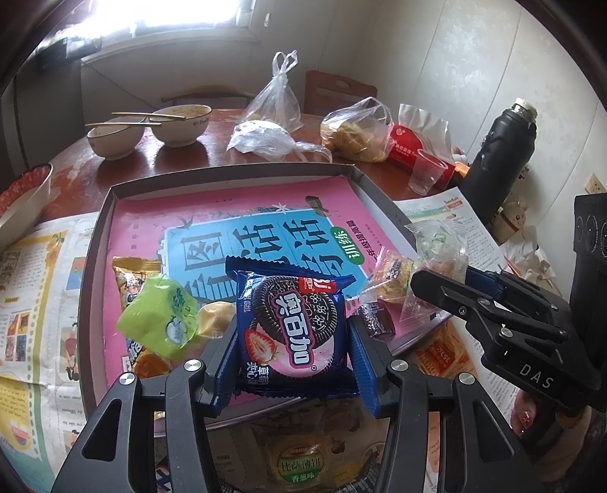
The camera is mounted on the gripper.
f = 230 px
What distance is point (257, 221) from the camera at?
A) 11.6 centimeters
B) 86.2 centimeters
C) 22.6 centimeters
D) 44.2 centimeters
C)
Estimate how far point (447, 151) lies from point (290, 459) in the physical scene.
A) 113.6 centimeters
B) 58.2 centimeters
B)
Depth check: which is nearer the camera, point (260, 293) or point (447, 151)?
A) point (447, 151)
B) point (260, 293)
B)
How far off is point (443, 88) from point (257, 221)?
A) 48.9 centimeters
B) 105.1 centimeters
B)
